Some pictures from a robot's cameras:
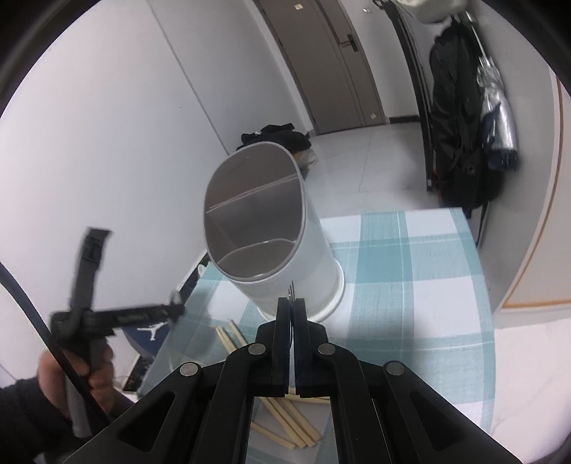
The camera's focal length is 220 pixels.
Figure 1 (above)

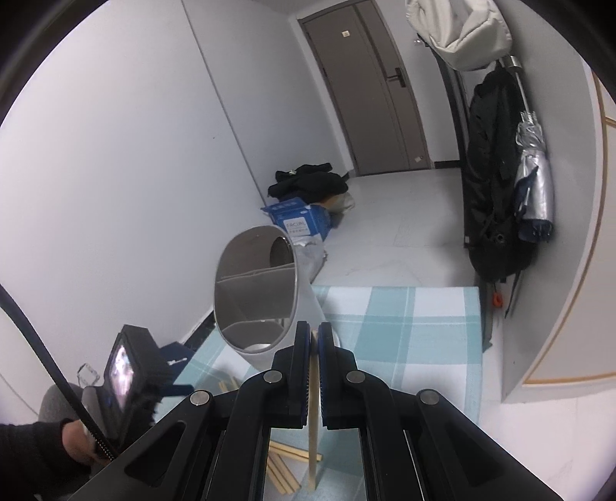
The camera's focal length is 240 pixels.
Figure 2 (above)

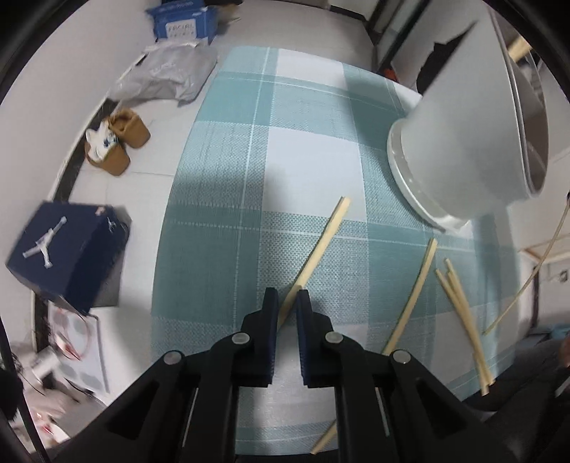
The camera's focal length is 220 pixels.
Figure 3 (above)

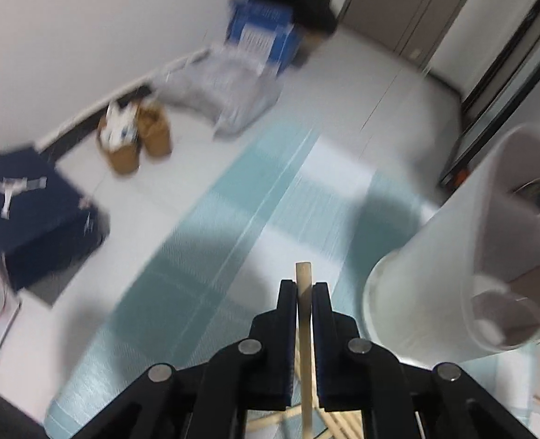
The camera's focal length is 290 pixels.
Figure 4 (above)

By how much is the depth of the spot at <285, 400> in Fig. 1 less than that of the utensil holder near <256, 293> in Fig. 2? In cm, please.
7 centimetres
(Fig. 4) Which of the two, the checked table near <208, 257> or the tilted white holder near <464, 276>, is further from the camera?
the checked table
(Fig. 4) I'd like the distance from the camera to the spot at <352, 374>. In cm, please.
roughly 7 centimetres
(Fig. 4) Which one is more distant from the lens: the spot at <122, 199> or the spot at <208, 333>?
the spot at <122, 199>
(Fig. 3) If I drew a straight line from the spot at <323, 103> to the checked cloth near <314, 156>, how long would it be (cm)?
roughly 7 centimetres
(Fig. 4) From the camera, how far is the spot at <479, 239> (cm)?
roughly 11 centimetres
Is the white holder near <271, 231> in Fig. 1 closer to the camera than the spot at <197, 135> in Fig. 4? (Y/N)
Y
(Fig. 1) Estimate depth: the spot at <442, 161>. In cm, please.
roughly 39 centimetres
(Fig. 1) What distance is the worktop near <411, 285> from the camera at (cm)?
roughly 23 centimetres
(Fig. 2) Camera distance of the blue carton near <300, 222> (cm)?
roughly 147 centimetres
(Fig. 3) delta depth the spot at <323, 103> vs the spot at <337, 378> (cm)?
roughly 11 centimetres
